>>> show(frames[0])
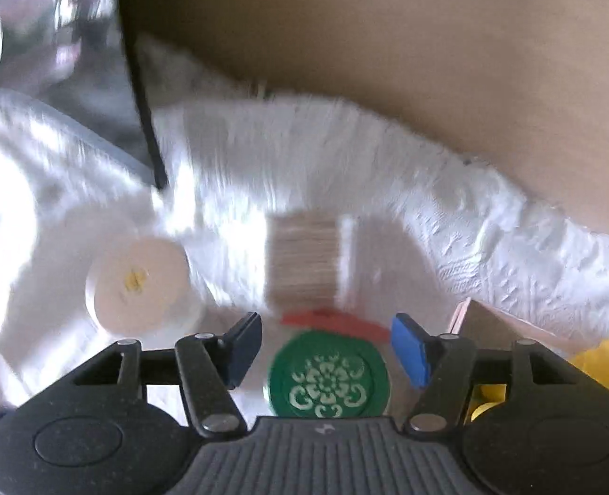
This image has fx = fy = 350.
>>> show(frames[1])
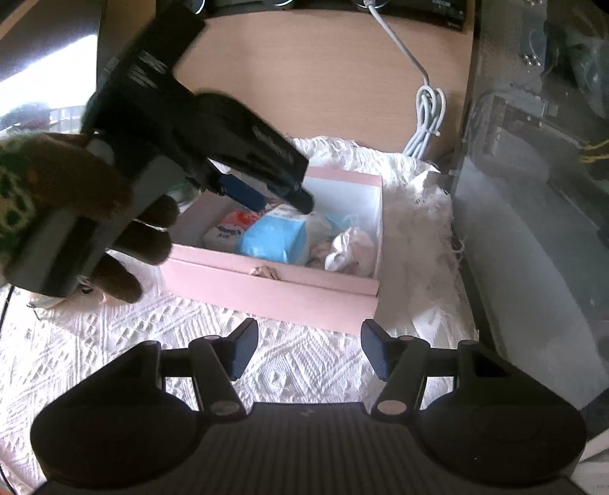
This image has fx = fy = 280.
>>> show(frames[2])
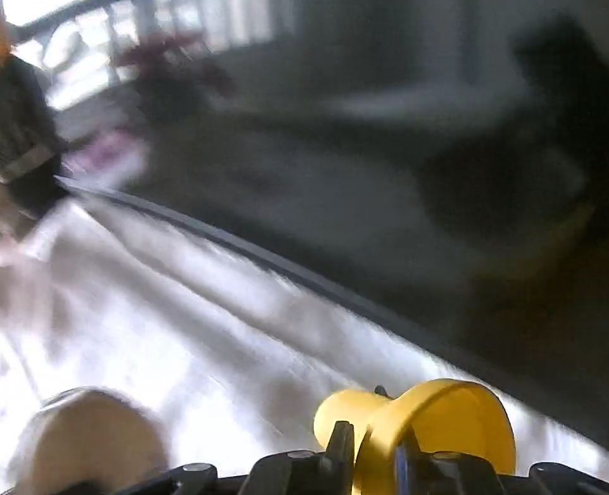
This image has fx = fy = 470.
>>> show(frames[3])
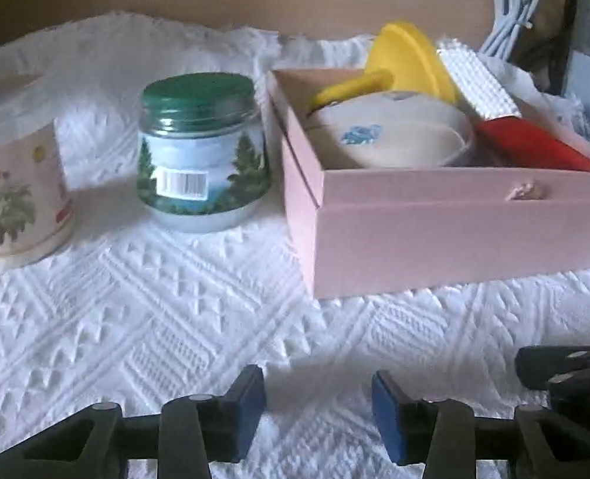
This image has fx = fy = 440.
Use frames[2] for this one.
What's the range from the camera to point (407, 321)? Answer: around 28 cm
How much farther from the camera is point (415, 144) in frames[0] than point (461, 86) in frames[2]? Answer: 11 cm
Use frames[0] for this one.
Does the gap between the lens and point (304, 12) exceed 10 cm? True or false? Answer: true
